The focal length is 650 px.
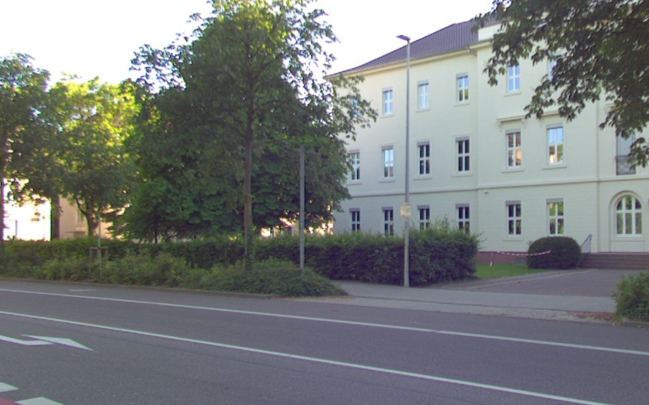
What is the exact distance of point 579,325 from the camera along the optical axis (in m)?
11.8

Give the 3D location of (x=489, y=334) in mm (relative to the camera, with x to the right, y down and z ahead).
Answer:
(2707, 2106, 10396)

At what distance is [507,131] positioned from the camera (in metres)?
37.2

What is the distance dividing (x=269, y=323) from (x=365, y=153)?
34.0m

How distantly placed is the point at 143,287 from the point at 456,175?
74.9 ft

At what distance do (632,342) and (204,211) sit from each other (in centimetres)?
2658

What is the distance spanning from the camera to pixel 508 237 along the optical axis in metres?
37.0

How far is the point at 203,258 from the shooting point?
99.2ft

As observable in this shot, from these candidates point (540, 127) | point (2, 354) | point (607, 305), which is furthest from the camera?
point (540, 127)

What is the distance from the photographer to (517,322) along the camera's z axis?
40.3 feet

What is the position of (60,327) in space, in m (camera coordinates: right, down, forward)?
(-4.57, 2.13, 11.81)

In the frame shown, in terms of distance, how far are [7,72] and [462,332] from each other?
1115 inches

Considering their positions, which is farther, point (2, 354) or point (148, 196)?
point (148, 196)

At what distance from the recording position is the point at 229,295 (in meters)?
19.3

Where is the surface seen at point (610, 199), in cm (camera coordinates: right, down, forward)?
(1491, -15, 3267)

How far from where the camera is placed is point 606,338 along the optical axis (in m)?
9.80

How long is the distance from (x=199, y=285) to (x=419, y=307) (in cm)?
968

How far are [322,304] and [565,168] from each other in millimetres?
22296

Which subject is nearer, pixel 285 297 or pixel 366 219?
pixel 285 297

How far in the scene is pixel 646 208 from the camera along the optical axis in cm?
3136

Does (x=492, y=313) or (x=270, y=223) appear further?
(x=270, y=223)

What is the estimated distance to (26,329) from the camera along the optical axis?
11.6 m

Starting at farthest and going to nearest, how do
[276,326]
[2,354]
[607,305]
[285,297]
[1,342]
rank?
[285,297] > [607,305] > [276,326] > [1,342] > [2,354]
